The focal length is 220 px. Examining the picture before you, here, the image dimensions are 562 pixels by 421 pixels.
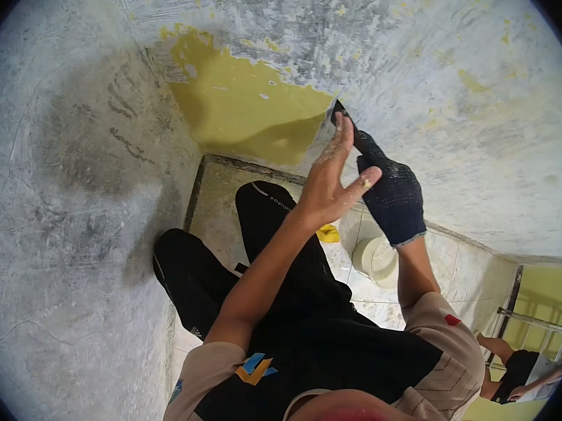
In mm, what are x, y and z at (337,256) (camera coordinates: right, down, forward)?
(234, 190, 859)

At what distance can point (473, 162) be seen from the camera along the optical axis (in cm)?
29.4

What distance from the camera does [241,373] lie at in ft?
0.75

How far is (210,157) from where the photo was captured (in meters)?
0.78

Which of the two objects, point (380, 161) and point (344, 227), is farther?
point (344, 227)

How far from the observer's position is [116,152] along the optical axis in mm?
249

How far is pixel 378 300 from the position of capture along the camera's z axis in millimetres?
884

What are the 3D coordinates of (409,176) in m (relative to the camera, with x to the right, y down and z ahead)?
(0.177, -0.046, 0.257)

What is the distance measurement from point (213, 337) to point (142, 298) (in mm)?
258

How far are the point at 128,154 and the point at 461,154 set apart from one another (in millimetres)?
603

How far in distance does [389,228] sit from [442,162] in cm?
25.2

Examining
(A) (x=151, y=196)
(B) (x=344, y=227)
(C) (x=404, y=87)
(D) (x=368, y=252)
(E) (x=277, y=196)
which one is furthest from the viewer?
(B) (x=344, y=227)

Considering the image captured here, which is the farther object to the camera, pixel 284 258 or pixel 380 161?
pixel 284 258

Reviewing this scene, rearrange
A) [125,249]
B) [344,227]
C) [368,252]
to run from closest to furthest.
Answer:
[125,249]
[368,252]
[344,227]

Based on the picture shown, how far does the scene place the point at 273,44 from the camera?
0.692ft

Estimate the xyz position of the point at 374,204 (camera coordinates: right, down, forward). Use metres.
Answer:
(0.130, -0.008, 0.282)

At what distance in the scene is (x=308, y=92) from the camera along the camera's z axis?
30.1 cm

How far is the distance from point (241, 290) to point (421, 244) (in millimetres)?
302

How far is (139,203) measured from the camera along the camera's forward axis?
0.36 meters

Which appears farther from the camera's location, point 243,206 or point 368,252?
point 368,252

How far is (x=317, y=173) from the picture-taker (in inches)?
12.33

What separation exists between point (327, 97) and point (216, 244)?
67.3 cm

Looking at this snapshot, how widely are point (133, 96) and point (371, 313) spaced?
3.670 ft
